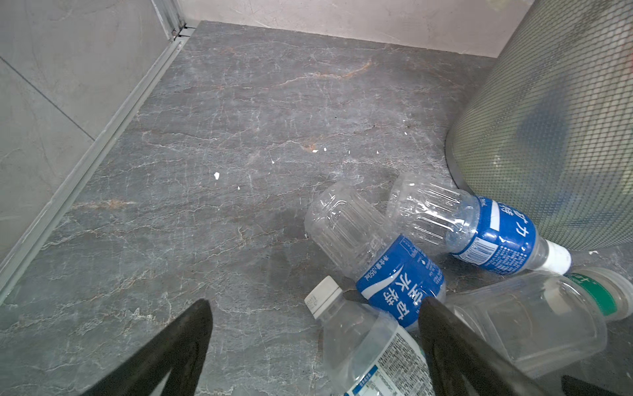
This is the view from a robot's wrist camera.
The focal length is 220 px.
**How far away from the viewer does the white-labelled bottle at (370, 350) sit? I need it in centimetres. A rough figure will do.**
15

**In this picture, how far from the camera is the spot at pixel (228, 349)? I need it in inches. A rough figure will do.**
8

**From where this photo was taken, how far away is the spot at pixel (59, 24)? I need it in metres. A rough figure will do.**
0.29

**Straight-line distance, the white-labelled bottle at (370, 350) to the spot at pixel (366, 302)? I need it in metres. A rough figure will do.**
0.07

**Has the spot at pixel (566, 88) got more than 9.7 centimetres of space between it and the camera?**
Yes

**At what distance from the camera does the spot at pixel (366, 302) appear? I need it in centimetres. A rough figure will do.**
22

